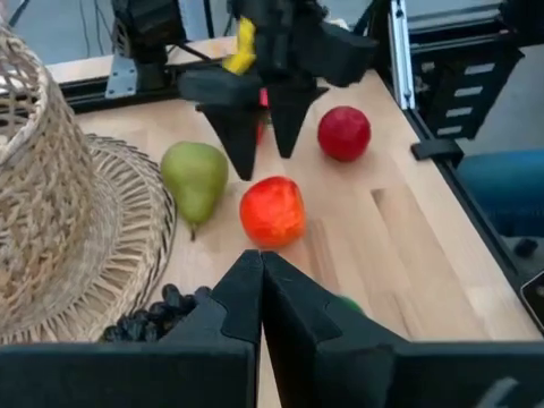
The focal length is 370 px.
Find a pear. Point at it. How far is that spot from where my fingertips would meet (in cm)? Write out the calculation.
Where the fingertips would meet: at (259, 271), depth ≈ 11.0 cm
Pear: at (196, 179), depth ≈ 41.1 cm
Ahead = object depth − fingertip depth = 41.1 − 11.0 = 30.1 cm
Right of the fingertips ≈ -4.2 cm
Down from the fingertips ≈ -5.0 cm
Total distance = √(ahead² + right² + down²) = √(30.1² + (-4.2)² + (-5.0)²) = 30.8 cm
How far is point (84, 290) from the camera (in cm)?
39.5
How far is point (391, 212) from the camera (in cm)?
41.8
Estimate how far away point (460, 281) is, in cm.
35.8
